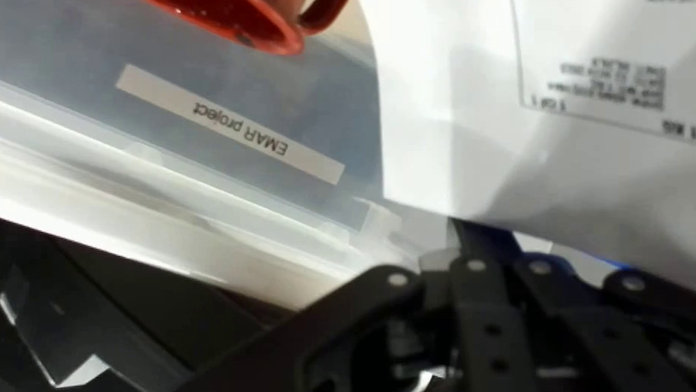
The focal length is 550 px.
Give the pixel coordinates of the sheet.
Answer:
(619, 61)

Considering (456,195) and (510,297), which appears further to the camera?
(456,195)

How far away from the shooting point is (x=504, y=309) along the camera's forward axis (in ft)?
0.333

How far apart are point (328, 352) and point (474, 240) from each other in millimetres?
59

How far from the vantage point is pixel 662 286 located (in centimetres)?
11.5

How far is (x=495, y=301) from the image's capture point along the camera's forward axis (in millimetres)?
111

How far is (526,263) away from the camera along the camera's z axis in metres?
0.127

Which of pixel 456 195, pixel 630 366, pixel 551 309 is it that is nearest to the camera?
pixel 630 366

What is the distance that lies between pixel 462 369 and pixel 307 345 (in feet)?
0.091

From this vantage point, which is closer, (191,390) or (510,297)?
(191,390)

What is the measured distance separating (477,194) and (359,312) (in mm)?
56

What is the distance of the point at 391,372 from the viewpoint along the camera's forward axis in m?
0.123

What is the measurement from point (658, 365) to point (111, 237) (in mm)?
164

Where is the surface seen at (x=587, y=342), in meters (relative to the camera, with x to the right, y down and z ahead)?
(0.041, 0.025, 0.092)

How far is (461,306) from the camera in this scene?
0.105 m

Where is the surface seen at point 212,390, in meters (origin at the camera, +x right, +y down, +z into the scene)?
(-0.021, 0.030, 0.089)

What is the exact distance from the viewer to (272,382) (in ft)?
0.297

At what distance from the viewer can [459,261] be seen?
0.129 m
